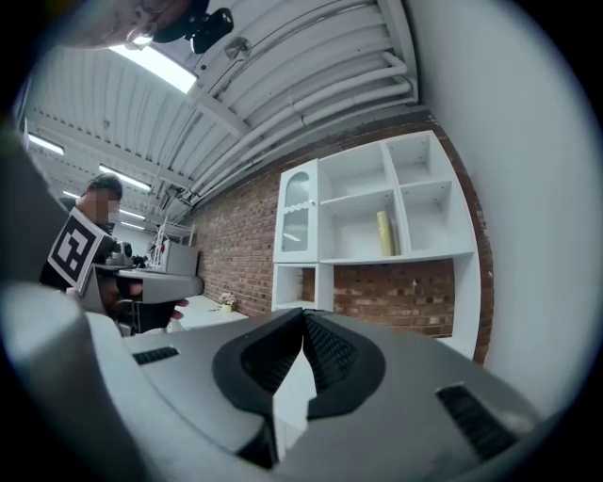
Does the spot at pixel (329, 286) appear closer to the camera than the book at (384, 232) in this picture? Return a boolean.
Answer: false
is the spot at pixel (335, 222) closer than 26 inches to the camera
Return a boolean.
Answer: false
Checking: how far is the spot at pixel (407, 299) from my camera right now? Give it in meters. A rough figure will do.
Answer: approx. 0.69 meters
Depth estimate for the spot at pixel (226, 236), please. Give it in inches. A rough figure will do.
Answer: approx. 72 inches
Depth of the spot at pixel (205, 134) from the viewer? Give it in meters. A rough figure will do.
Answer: approx. 1.51 meters
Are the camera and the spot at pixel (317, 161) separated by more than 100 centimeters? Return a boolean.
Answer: false
